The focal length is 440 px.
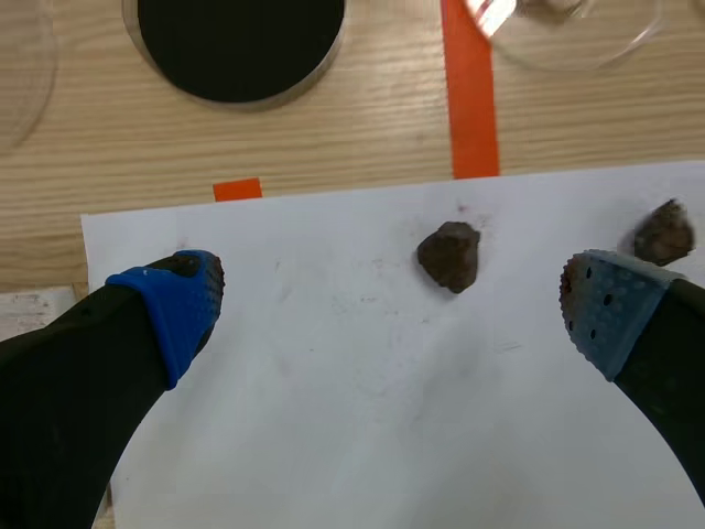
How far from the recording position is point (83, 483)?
0.068 metres

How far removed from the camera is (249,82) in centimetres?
17.5

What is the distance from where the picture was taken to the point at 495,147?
0.603 ft

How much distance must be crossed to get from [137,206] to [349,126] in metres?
0.096

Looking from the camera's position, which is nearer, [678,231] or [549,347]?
[678,231]

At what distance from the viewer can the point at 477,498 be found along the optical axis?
7.52 inches

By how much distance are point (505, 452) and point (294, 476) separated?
93 millimetres

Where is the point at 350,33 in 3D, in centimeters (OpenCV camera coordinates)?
(-0.2, -10.0, 18.0)

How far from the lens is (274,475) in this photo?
0.619 ft

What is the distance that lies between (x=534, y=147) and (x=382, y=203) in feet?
0.227

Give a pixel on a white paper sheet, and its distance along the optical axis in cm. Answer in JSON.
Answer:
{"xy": [364, 441], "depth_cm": 18.9}

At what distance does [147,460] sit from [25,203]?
122 millimetres

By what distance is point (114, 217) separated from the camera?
18.2 cm

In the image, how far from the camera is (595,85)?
0.183m

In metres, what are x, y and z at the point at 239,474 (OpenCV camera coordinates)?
(-0.051, 0.088, 0.188)

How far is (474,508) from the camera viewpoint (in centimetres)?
19.1
